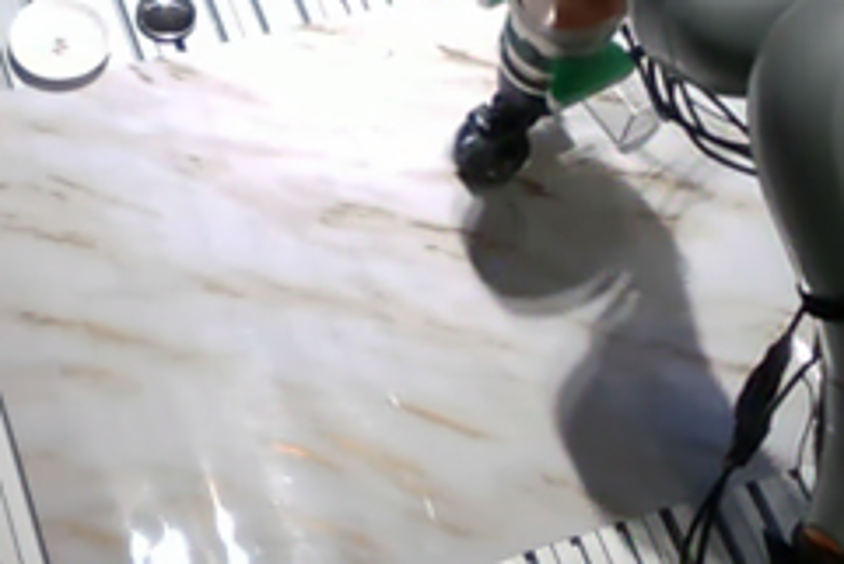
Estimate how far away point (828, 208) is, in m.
0.883
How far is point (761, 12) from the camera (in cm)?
101.0
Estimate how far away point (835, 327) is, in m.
0.942
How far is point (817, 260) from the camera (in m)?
0.915
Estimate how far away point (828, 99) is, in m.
0.858
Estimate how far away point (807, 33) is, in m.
0.875
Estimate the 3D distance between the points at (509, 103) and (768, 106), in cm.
60.7
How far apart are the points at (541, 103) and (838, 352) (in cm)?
56.6
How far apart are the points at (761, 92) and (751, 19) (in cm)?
13.8
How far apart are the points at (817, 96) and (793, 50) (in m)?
0.033
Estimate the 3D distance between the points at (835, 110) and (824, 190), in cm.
4.7
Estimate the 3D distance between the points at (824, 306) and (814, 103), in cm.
13.7
